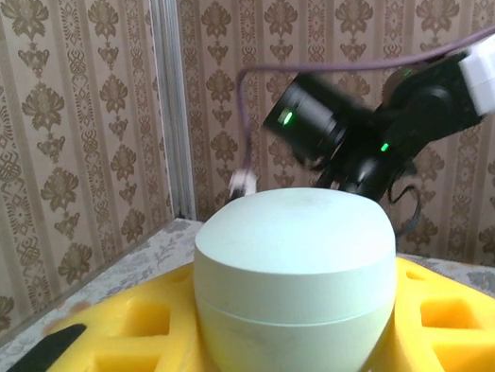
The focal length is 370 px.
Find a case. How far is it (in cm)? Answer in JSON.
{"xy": [295, 273], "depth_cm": 5.7}
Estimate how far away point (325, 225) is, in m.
0.07
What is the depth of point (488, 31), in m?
0.30
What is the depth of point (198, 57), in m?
0.79
